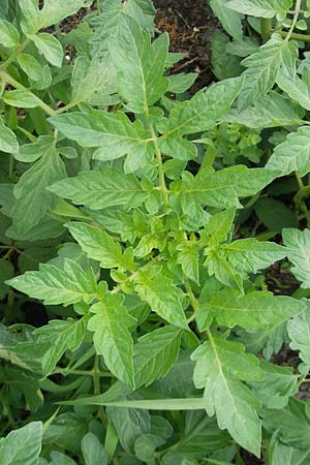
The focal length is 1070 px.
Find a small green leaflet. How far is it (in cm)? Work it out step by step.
Position in the image: (229, 389)
Endpoints: (212, 338), (257, 456)
Size in pixels = √((257 - 212)² + (456 - 338)²) = 126 px
Real size ≈ 6.9 cm
Distance = focal length × real size / size in pixels = 1070 × 6.9 / 126 = 58.6 cm
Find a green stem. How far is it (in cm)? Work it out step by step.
Position in the image: (160, 171)
Endpoints: (151, 124), (166, 211)
Size in pixels = √((166 - 151)² + (211 - 124)²) = 88 px
Real size ≈ 4.9 cm
Distance = focal length × real size / size in pixels = 1070 × 4.9 / 88 = 59.6 cm
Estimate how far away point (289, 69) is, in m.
0.666
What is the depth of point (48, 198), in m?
0.639
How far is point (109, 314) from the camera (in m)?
0.565
